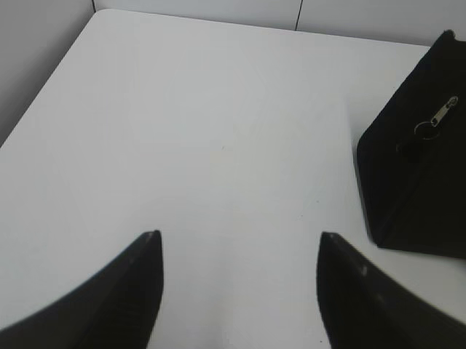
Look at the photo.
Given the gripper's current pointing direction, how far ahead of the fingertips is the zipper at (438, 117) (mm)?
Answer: 208 mm
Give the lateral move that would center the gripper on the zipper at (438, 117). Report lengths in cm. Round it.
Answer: Right: 18 cm
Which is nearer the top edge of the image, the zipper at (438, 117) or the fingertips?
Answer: The zipper at (438, 117)
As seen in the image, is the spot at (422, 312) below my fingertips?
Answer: Yes
